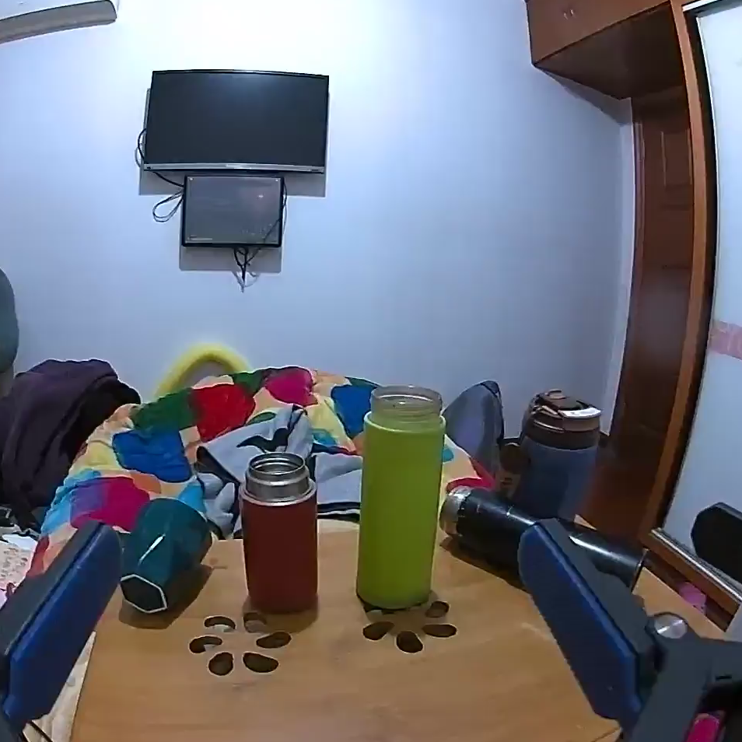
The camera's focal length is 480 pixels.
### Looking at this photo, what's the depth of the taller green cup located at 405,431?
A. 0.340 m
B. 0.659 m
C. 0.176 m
A

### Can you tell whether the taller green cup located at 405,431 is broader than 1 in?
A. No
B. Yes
B

